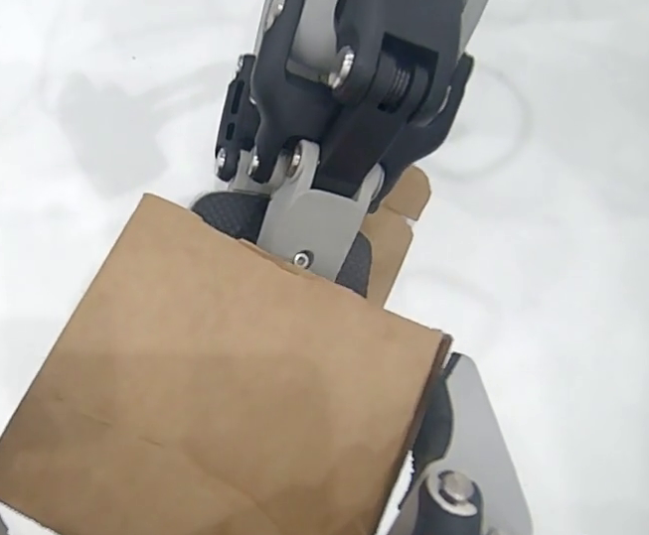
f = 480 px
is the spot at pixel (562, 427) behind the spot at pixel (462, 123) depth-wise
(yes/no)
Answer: no
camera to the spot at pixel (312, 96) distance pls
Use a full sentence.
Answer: The spot at pixel (312, 96) is at a depth of 10.4 cm.
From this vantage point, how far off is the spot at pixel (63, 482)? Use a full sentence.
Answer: From the look of it, the spot at pixel (63, 482) is 7.9 cm from the camera.
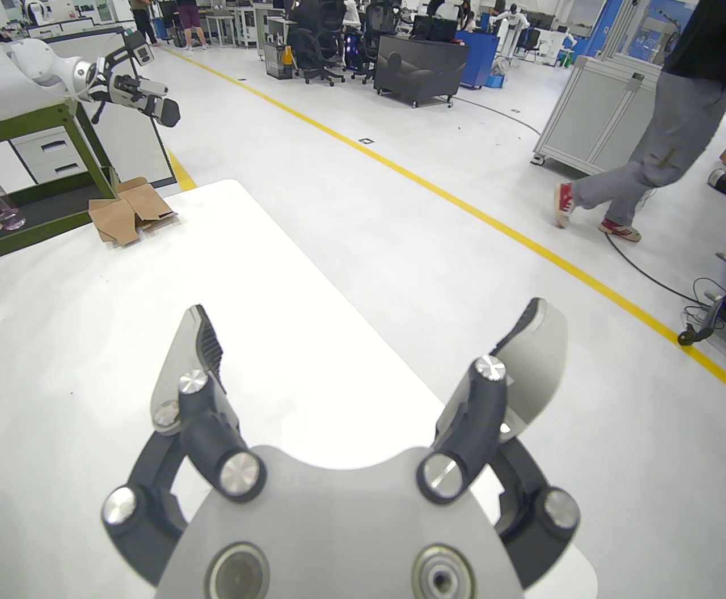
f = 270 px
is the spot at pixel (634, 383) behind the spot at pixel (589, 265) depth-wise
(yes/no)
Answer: no
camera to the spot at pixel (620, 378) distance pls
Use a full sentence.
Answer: The spot at pixel (620, 378) is at a depth of 111.3 cm.
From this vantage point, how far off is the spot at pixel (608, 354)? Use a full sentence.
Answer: From the look of it, the spot at pixel (608, 354) is 119.3 cm from the camera.
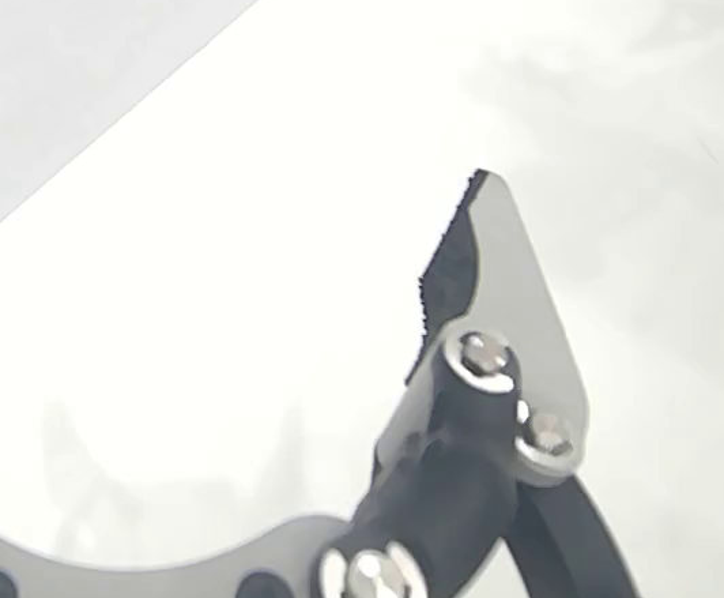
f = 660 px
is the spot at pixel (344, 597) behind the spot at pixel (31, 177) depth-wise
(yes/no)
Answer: no
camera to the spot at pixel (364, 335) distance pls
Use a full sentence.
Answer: The spot at pixel (364, 335) is at a depth of 38.3 cm.
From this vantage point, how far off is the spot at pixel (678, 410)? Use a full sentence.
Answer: From the look of it, the spot at pixel (678, 410) is 43.2 cm from the camera.
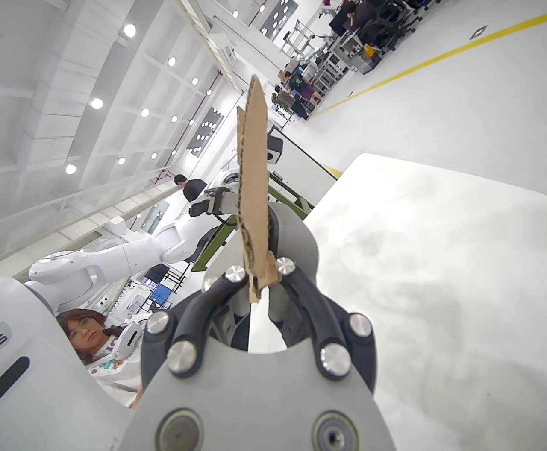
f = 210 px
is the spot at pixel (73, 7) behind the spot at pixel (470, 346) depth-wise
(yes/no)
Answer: yes
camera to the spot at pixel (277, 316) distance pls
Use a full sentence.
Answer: The spot at pixel (277, 316) is at a depth of 9.0 cm.
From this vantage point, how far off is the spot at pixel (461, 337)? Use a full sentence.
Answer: From the look of it, the spot at pixel (461, 337) is 19.3 cm from the camera.
